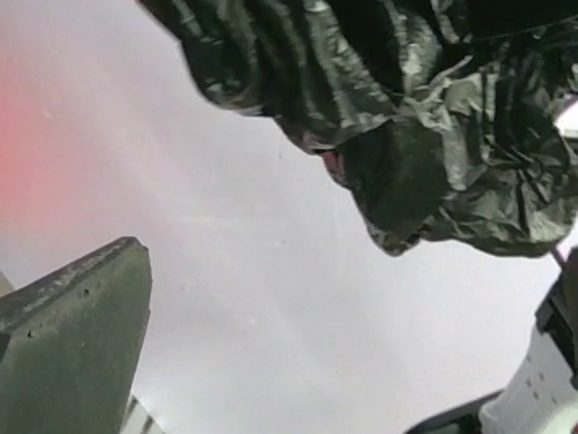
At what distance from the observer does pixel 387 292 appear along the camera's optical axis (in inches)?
31.38

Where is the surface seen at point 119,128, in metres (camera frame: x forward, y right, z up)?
(0.763, -0.178, 0.095)

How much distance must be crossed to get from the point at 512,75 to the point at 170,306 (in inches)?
25.46

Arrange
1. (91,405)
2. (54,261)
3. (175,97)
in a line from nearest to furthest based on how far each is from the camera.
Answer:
(91,405), (175,97), (54,261)

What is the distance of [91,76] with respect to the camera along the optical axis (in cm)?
75.0

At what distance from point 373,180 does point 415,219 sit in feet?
0.061

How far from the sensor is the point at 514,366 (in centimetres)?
81.6

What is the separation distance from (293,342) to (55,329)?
72.6 centimetres

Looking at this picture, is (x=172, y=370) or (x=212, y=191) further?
(x=172, y=370)

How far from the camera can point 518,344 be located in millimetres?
809

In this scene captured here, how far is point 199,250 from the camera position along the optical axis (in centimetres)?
79.6

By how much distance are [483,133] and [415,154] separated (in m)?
0.026

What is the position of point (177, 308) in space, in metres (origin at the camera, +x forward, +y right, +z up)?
(0.817, -0.123, -0.102)

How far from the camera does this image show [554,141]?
23.9cm

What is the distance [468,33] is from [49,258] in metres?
0.682

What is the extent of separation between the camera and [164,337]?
32.60 inches

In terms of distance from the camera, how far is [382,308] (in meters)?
0.804

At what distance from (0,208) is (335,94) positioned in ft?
2.374

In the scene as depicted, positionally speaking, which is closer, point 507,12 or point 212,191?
point 507,12

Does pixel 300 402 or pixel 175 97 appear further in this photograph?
pixel 300 402

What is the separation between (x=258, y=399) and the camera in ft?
2.781

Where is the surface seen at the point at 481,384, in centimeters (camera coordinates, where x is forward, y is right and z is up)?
(82.8, 23.2, -20.0)

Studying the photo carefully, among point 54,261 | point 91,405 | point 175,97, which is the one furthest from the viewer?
point 54,261
